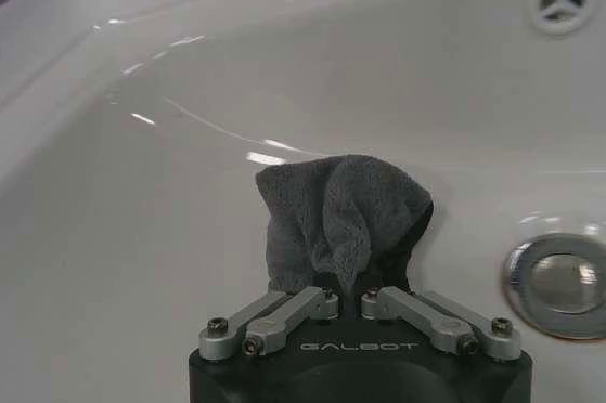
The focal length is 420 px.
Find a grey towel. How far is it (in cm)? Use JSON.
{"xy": [344, 211], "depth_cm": 19.2}
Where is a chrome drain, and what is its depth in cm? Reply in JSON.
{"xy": [570, 287], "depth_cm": 20.8}
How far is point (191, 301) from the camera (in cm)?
25.9
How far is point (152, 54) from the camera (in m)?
0.273
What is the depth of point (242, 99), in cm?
27.5
